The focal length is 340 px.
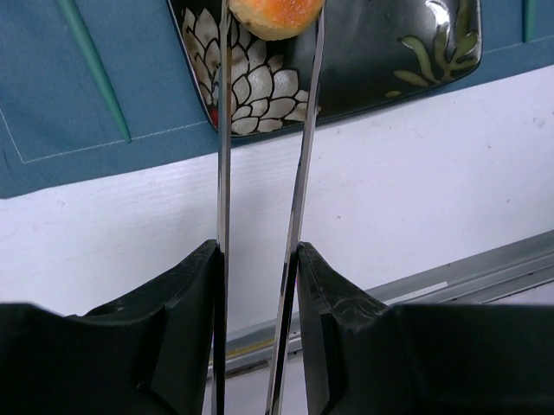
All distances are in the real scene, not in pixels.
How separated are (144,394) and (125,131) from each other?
0.190 meters

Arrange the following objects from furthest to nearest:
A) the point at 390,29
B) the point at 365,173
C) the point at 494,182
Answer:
the point at 494,182
the point at 365,173
the point at 390,29

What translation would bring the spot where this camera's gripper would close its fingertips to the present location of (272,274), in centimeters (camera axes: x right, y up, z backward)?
(0.7, -3.3, -11.6)

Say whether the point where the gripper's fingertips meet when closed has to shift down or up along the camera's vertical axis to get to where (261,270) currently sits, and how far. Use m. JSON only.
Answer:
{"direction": "down", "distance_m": 0.029}

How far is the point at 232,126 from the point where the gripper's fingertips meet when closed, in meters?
0.090

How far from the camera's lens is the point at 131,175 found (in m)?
0.229

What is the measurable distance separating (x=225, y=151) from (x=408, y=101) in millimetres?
142

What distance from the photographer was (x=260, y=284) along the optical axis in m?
0.266

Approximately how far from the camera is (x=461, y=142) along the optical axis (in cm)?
26.9

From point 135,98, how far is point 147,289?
0.544ft

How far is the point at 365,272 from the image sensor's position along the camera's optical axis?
0.281 m

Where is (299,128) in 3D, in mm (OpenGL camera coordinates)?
(21, 59, -242)

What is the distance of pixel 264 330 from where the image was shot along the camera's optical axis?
276mm

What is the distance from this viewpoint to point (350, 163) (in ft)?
0.840

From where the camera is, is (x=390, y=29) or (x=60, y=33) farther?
(x=390, y=29)

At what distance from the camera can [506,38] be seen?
0.255 m

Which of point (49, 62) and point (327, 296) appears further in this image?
point (49, 62)

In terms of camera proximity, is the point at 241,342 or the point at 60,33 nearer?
the point at 60,33

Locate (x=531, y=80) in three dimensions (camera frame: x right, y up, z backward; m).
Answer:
(0.208, 0.104, -0.268)

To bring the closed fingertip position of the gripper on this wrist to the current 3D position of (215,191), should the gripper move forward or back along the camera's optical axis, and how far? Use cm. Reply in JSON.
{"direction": "forward", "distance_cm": 9.2}

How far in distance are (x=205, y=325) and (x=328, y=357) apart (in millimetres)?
61

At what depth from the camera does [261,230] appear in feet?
0.838

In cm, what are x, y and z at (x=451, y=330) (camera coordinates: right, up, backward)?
(1.7, -1.1, -3.2)

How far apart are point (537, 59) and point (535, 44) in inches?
0.44

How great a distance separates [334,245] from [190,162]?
12.8cm

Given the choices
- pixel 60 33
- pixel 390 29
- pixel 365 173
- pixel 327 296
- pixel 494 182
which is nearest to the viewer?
pixel 327 296

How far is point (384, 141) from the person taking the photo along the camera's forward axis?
25.7 cm
